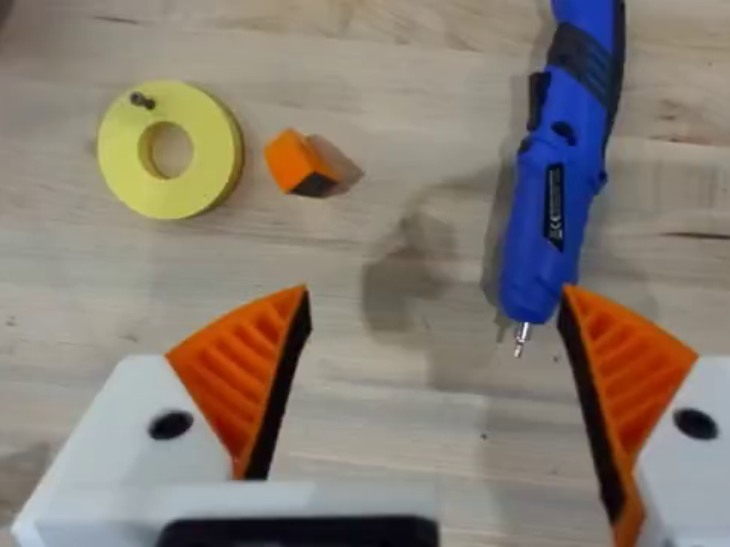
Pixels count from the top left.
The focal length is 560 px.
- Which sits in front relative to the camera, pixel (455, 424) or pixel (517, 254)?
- It looks like pixel (517, 254) is nearer.
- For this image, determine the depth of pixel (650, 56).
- About 34.3 cm.
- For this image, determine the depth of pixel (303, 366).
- It's roughly 39.1 cm from the lens.
